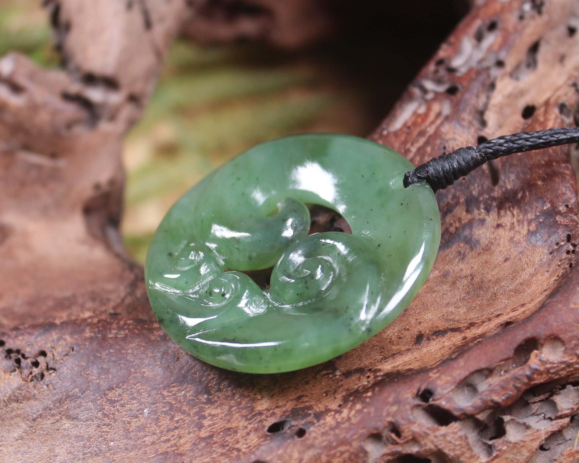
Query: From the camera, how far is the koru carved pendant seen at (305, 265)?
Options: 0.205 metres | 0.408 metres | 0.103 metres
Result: 0.103 metres
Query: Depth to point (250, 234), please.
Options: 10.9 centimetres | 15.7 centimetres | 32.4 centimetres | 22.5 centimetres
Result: 10.9 centimetres
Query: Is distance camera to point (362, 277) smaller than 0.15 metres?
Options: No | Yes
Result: Yes
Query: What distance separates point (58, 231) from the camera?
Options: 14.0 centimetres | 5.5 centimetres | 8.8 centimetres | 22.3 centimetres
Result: 14.0 centimetres
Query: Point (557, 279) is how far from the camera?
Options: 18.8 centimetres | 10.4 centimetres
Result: 10.4 centimetres
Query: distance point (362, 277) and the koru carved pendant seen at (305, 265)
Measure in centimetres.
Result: 0.8 centimetres
